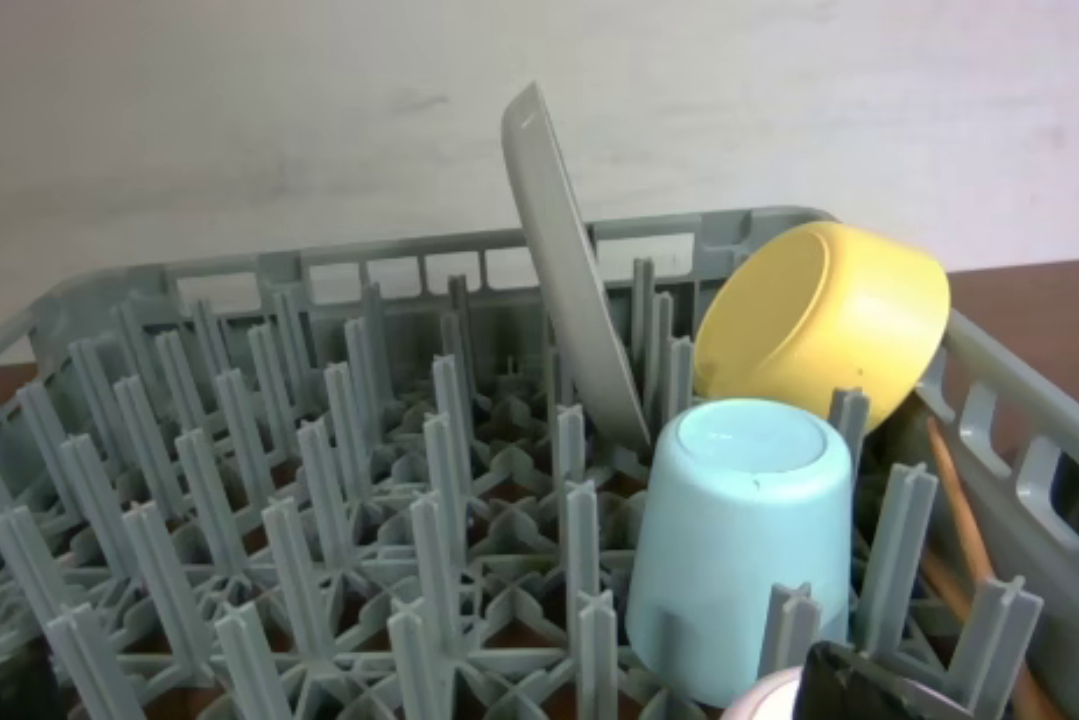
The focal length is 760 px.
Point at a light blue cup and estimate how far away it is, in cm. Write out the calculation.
Location: (746, 527)
Edge pixels: (636, 550), (848, 554)
Size in the image = √((848 − 636)² + (554 − 550)²) = 212 px
Actual size ≈ 6.4 cm
Distance from the camera = focal length × actual size / size in the image = 760 × 6.4 / 212 = 22.9 cm
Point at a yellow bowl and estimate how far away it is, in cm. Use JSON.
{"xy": [830, 313], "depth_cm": 31.0}
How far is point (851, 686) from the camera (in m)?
0.084
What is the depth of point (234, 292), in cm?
52.3
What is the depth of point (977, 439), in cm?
29.6
